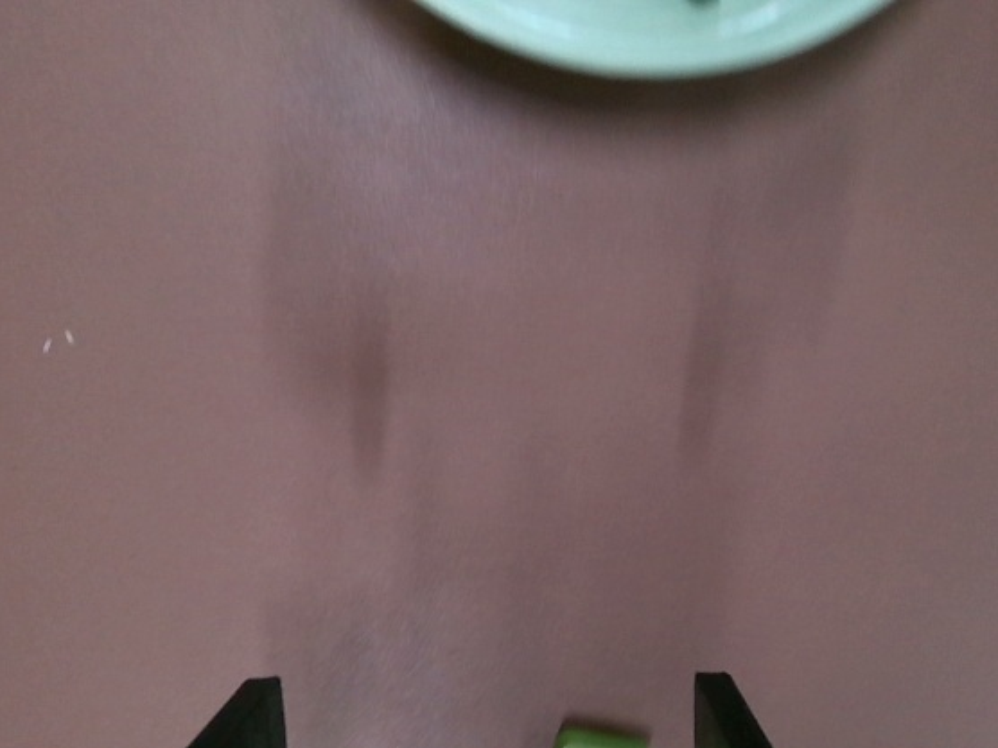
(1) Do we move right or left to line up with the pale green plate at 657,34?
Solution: right
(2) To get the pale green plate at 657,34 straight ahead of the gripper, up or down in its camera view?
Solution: up
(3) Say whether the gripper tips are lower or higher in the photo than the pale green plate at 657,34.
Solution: lower
